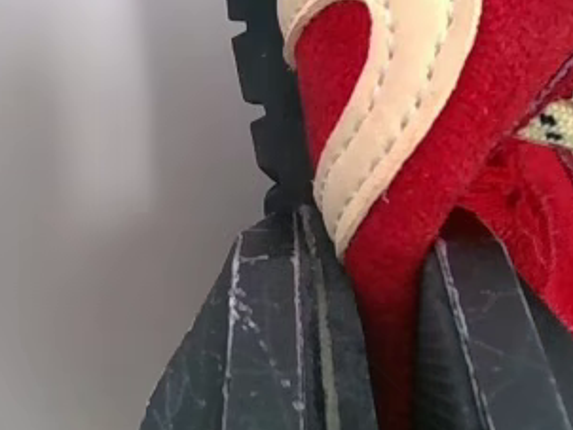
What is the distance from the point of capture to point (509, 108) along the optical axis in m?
0.071

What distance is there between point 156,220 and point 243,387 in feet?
0.238

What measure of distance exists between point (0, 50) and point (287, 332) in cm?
8.7

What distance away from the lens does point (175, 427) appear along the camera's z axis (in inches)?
2.44

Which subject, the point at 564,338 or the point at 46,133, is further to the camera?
the point at 46,133

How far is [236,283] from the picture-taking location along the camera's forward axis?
71 mm

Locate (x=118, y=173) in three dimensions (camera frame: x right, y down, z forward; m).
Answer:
(-0.029, -0.007, 0.130)

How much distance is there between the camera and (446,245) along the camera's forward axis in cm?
7.4

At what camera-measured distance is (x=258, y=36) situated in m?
0.100

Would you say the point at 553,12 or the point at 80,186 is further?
the point at 80,186

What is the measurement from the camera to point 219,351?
2.57 inches

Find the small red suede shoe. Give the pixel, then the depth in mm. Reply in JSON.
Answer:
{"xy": [511, 12], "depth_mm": 72}

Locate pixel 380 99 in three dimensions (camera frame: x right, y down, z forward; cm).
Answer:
(0.9, -1.2, 7.4)

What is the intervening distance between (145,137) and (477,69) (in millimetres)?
78

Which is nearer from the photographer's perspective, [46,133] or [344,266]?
[344,266]

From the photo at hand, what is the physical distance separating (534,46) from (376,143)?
0.018 metres

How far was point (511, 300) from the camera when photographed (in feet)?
0.224

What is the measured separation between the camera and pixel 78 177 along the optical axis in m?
0.126
